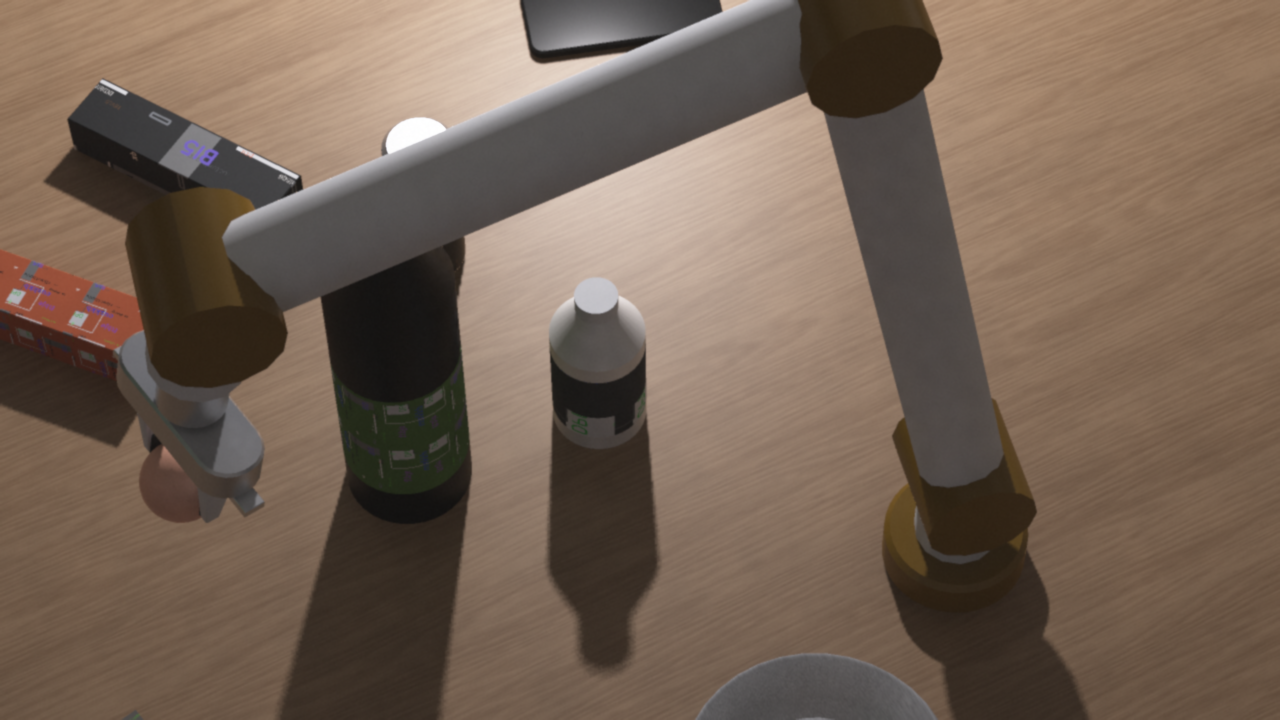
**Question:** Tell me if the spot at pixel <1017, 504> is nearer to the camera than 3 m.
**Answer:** yes

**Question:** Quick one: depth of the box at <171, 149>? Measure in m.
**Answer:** 2.47

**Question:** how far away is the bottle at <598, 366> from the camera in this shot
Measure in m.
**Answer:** 2.29

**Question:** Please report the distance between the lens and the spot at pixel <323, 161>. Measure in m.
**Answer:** 2.52

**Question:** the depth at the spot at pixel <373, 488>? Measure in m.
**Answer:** 2.31

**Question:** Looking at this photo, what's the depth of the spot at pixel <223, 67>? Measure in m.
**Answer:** 2.57

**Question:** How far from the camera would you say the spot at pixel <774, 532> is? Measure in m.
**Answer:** 2.33

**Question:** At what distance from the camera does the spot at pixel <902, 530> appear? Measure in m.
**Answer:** 2.29

